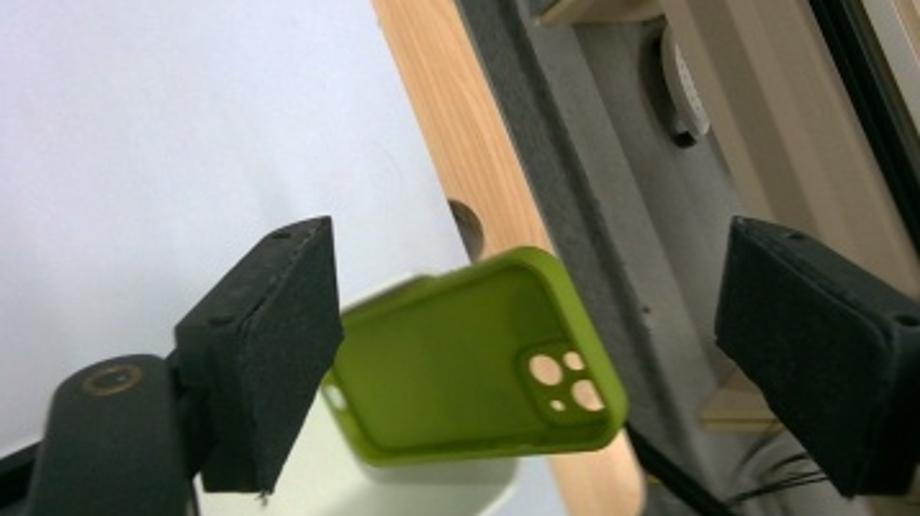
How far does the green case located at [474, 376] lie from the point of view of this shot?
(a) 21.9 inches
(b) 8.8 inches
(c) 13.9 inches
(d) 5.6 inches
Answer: b
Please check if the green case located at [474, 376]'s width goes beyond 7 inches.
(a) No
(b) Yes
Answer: a
